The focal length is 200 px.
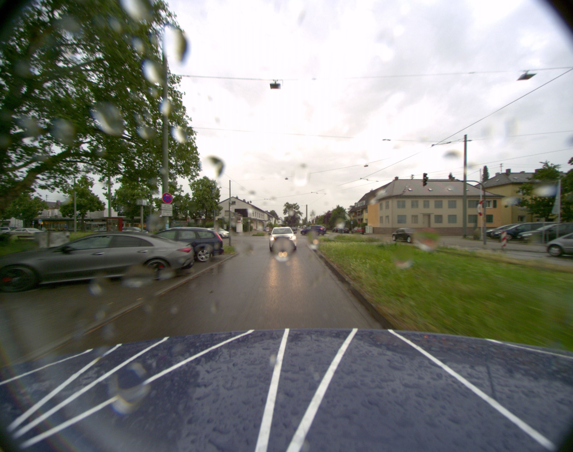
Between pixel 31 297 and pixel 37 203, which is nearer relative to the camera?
pixel 31 297

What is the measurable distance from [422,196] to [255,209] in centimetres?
3981

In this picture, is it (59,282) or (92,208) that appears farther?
(92,208)

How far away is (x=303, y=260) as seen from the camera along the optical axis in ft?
30.8

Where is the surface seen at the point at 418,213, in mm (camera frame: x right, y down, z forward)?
(23394, -2534, 35866)

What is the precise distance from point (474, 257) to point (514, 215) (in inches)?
1848

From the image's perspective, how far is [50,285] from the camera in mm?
4887

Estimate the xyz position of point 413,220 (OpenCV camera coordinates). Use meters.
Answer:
(22.49, -1.34, 35.84)

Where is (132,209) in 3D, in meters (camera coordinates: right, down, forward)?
(-33.96, -4.06, 44.11)

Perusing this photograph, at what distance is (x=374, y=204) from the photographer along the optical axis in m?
42.9

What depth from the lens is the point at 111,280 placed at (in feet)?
17.7

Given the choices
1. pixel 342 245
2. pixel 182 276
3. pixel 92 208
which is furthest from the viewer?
pixel 92 208

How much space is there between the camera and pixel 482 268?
630 cm

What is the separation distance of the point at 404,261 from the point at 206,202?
1638 inches

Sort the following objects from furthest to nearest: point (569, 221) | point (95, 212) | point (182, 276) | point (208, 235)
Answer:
point (95, 212) > point (569, 221) > point (208, 235) > point (182, 276)

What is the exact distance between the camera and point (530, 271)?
657cm

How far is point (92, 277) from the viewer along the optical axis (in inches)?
205

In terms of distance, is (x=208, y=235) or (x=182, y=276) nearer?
(x=182, y=276)

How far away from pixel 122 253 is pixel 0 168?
1050 cm

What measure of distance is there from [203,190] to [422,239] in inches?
1556

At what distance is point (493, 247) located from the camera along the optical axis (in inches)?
592

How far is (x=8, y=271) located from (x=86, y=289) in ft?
4.63

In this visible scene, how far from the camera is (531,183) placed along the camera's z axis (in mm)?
39350
